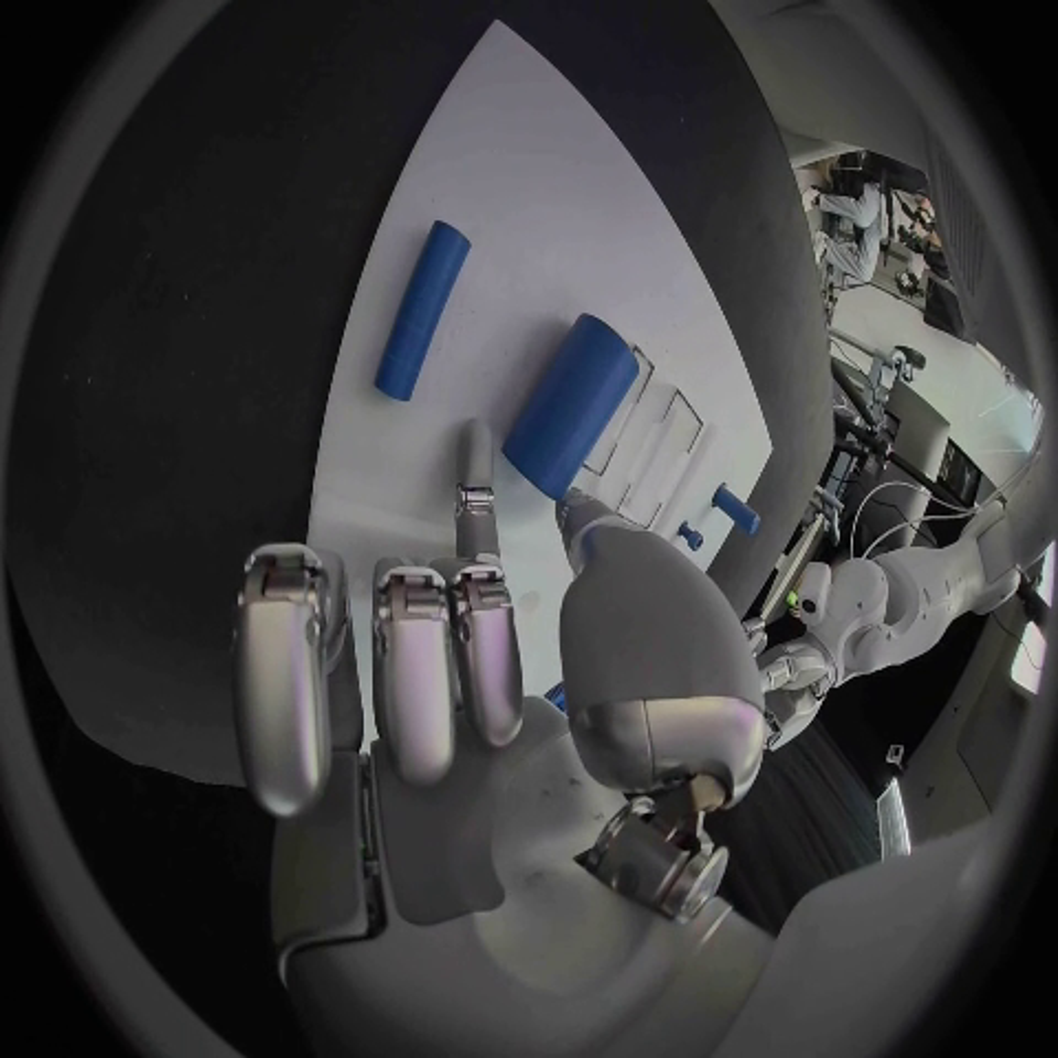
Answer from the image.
From the image, estimate how long the thin blue rod really is. A rough figure will do.
51 millimetres
What width must the gripper clear to close on the thick blue cylinder? A rough figure will do.
31 millimetres
Tell me the distance from the camera to the thick blue cylinder. A rough figure will do.
112 millimetres
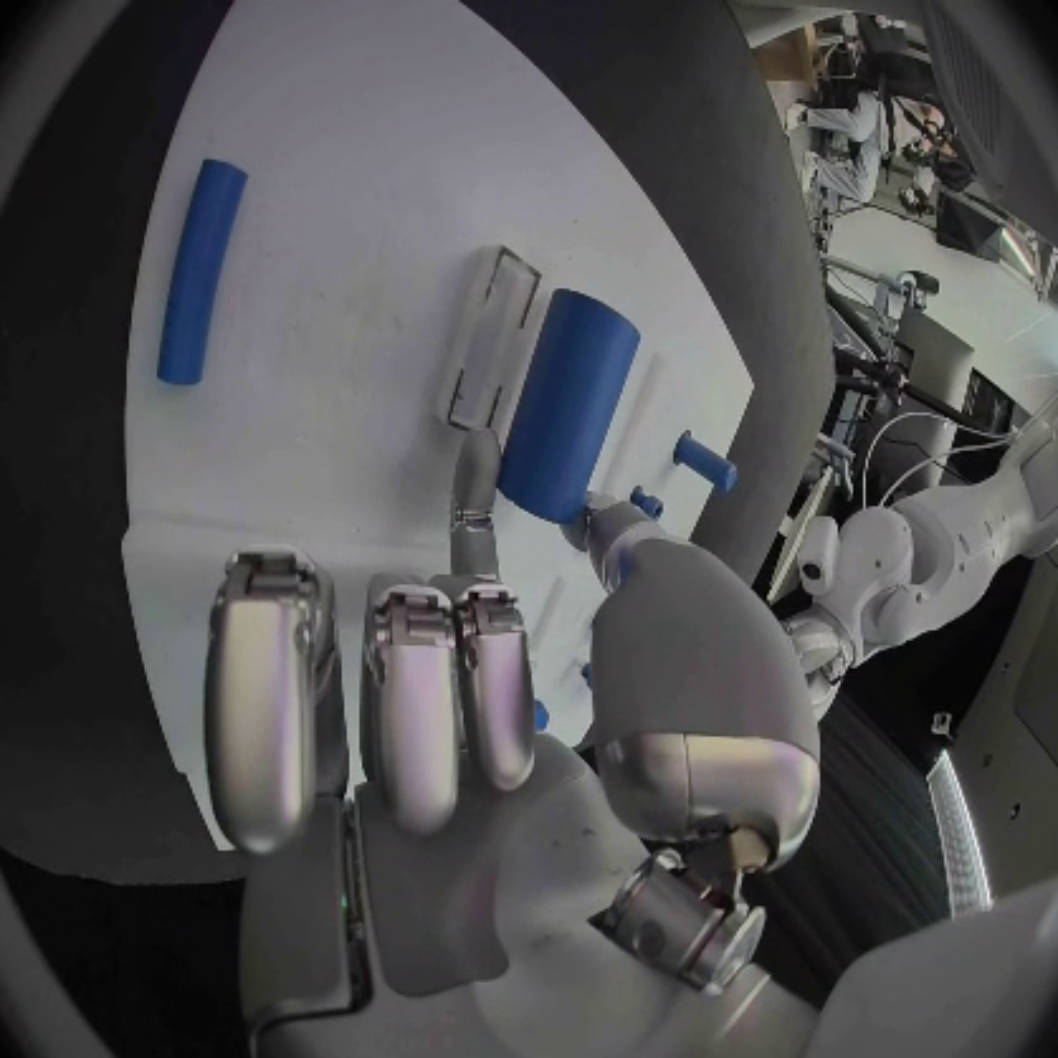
What width must the gripper clear to close on the cylinder? A rough figure will do.
31 millimetres
Tell me the distance from the camera to the cylinder. A rough figure will do.
106 millimetres
